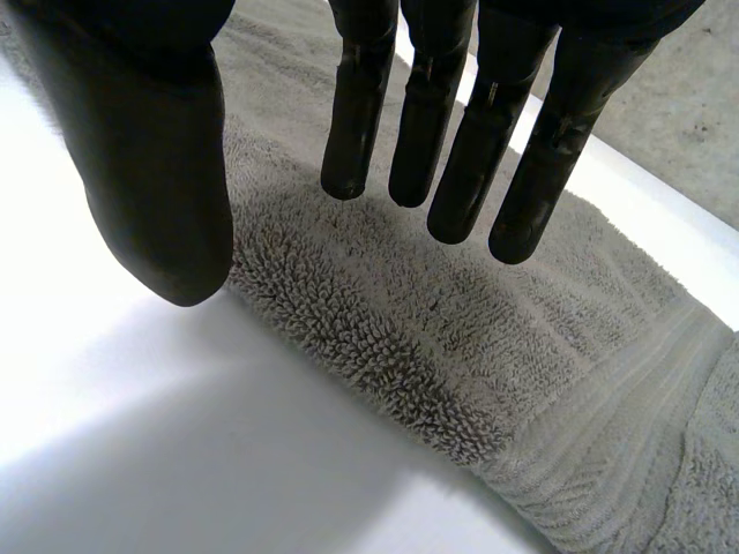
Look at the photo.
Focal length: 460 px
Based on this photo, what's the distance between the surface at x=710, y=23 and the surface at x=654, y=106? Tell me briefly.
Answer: Somewhere around 10.4 cm.
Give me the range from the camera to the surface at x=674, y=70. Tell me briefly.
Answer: Close to 58.8 cm.
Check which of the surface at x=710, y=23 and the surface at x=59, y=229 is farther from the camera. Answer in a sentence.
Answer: My answer is the surface at x=710, y=23.
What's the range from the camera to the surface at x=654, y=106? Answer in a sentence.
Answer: That's 61.2 cm.
